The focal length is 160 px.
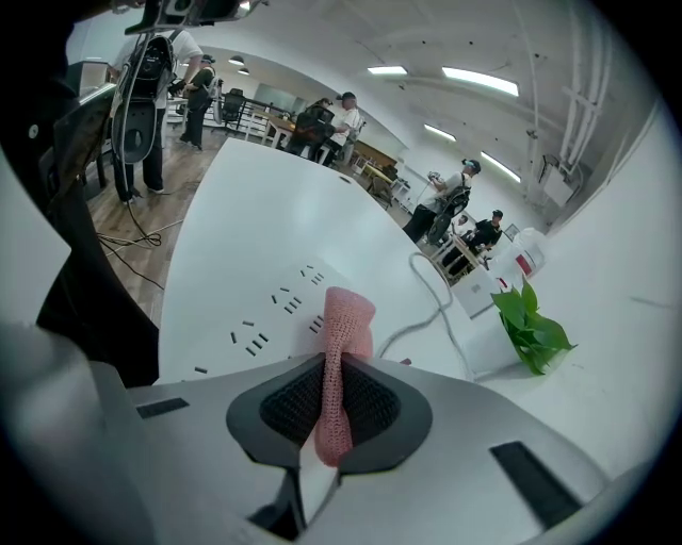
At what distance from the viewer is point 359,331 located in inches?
4.50

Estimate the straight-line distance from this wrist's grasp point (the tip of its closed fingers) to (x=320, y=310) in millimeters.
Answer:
43

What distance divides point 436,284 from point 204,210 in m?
0.53

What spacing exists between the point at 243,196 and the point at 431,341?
16.05 inches

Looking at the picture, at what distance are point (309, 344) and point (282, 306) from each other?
0.04 metres

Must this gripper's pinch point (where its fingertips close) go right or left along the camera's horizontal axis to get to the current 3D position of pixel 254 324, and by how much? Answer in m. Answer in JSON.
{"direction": "left", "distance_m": 0.055}

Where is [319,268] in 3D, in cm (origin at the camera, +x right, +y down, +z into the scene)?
(-2.3, -0.6, 17.9)

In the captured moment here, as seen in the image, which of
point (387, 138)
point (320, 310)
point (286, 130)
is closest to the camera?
point (320, 310)

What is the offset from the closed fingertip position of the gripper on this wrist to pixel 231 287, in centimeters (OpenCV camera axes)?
(-9.8, -4.0, 3.4)

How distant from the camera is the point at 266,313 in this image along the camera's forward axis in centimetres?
11.7

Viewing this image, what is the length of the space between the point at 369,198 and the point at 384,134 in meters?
5.55

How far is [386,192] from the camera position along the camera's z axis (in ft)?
10.02

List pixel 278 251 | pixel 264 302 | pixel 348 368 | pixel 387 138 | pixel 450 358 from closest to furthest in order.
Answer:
pixel 348 368 → pixel 264 302 → pixel 278 251 → pixel 450 358 → pixel 387 138

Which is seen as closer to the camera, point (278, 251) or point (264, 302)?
point (264, 302)

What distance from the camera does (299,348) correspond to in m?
0.11

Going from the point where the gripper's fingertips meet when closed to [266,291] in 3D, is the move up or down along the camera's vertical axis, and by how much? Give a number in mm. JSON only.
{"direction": "up", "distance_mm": 39}

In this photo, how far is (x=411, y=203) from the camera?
15.178 ft

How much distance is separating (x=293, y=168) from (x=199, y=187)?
329 millimetres

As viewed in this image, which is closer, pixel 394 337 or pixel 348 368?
pixel 348 368

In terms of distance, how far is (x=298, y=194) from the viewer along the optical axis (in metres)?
0.34

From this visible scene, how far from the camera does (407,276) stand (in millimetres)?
350

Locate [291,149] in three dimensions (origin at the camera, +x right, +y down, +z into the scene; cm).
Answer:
(-63.2, -163.6, 175.7)

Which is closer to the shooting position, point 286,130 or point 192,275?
point 192,275

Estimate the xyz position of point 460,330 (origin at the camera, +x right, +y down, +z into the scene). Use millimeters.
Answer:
(287, 133, 320)

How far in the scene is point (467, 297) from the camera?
1.02 metres

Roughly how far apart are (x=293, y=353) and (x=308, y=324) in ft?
0.09

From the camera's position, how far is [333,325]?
11.3 cm
